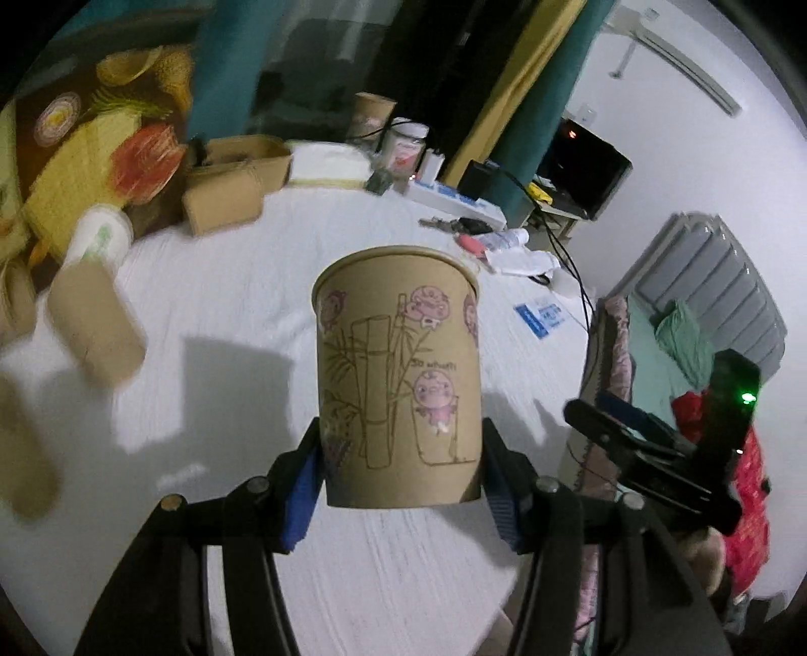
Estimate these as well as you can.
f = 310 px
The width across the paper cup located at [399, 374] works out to 5.5 cm.
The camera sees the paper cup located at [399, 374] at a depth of 8.8 cm.
